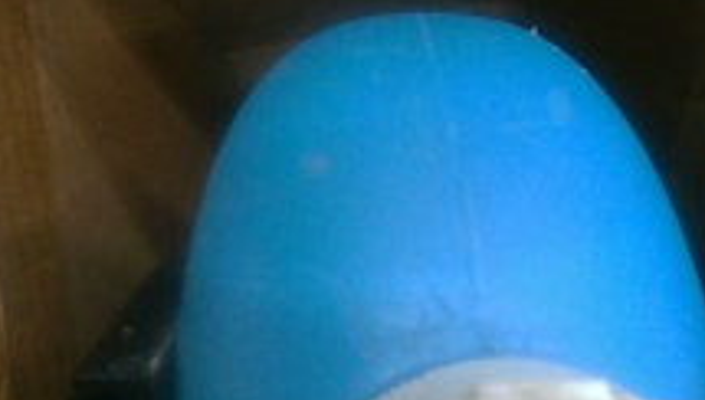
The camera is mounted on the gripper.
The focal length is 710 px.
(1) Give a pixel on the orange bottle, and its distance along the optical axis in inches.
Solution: I can't see the orange bottle here.
(2) Where in the image can you see the blue rounded bottle?
Solution: (450, 263)
